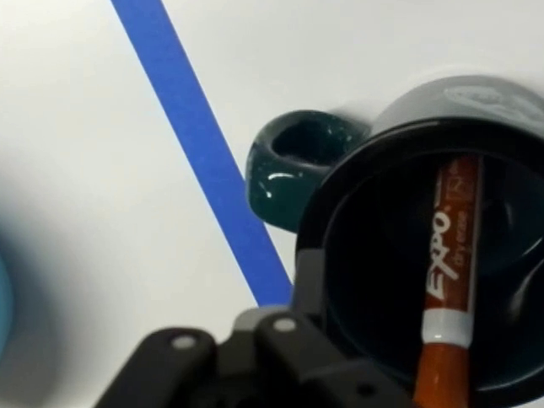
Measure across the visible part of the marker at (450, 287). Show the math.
Physical size: about 1.7 cm
Opposite edges: (425, 286), (475, 289)
Apparent size = sqrt((475 - 425)^2 + (289 - 286)^2) = 50 px
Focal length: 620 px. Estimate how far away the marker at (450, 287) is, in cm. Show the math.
Depth = focal length * physical size / apparent size = 620 * 1.7 / 50 = 21.1 cm
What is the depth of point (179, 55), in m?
0.281
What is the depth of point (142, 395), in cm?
9.9
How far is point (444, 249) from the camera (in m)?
0.216
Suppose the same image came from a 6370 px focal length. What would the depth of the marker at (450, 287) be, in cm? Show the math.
Depth = focal length * physical size / apparent size = 6370 * 1.7 / 50 = 216.6 cm
